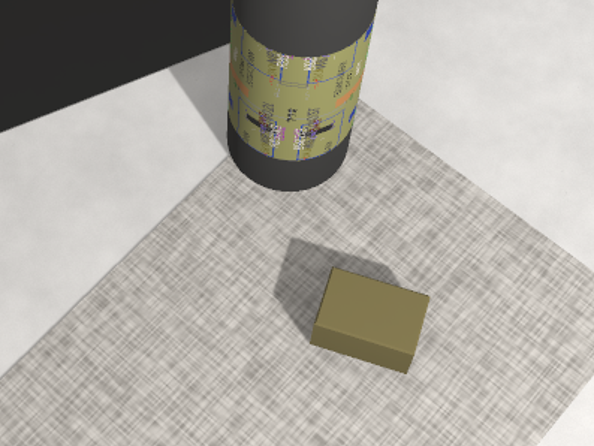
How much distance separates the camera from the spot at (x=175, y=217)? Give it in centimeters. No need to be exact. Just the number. 79
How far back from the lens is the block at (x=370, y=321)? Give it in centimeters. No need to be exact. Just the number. 73
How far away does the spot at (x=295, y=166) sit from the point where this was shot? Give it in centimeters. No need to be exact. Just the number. 77
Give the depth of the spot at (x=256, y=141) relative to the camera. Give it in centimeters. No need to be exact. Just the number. 76
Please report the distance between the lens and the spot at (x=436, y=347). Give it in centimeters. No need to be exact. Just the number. 76
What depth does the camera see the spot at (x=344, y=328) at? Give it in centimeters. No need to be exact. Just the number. 73
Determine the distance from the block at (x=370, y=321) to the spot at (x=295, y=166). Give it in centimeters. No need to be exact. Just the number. 10
